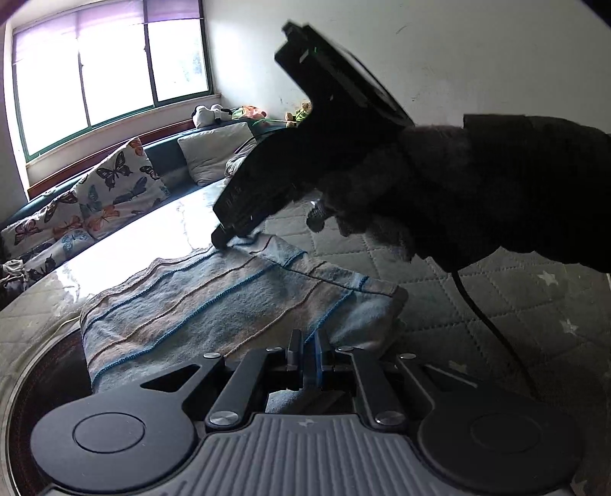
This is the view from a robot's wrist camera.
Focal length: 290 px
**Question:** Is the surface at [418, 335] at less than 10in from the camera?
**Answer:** yes

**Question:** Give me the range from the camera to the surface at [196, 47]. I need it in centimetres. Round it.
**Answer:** 213

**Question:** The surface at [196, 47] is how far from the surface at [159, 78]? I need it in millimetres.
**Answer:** 549

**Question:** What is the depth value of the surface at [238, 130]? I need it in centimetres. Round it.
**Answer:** 193

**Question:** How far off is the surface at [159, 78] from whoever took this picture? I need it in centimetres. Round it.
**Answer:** 203

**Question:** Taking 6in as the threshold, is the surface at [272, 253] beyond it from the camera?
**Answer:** yes

